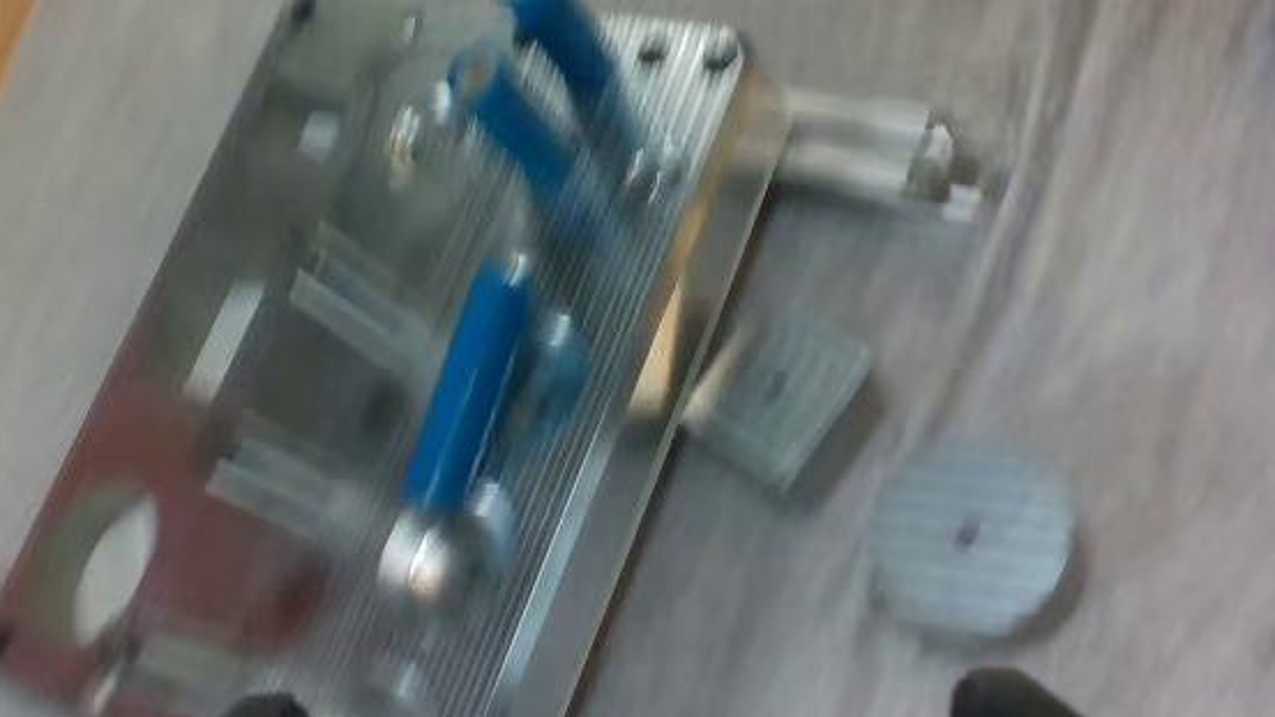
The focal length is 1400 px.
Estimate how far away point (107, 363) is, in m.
0.548
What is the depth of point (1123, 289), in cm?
38.6
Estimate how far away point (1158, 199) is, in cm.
39.1
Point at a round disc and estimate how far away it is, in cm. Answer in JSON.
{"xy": [976, 526], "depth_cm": 35.2}
